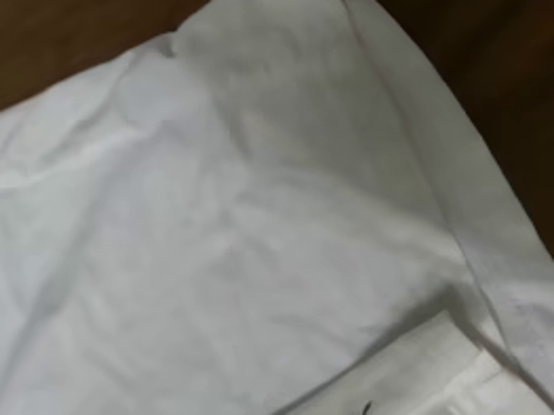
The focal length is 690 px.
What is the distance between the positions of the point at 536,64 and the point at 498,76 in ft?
0.044

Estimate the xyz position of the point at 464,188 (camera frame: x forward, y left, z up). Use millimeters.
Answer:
(249, -66, 6)

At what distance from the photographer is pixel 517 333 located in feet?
0.772

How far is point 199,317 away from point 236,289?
0.018 meters

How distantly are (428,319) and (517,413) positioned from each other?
0.041 metres

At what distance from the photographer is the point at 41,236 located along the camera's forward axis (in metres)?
0.277

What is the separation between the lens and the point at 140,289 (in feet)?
0.867

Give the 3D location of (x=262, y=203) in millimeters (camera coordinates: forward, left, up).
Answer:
(262, 6, 1)

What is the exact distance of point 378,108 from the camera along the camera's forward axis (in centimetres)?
25.9

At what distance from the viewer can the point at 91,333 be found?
264 millimetres

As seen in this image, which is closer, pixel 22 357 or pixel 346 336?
pixel 346 336

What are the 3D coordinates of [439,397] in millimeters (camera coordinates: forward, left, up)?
(236, -55, -65)

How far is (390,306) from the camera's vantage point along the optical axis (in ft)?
0.804

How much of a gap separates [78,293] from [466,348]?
0.148 m

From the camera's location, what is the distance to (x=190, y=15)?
0.286 metres

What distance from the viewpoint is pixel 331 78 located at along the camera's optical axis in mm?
265

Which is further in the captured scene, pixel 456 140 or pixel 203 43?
pixel 203 43

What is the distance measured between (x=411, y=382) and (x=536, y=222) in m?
0.070

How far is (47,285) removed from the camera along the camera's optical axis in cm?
27.2

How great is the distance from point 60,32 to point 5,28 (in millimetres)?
29

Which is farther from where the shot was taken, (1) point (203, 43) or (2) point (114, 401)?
(1) point (203, 43)
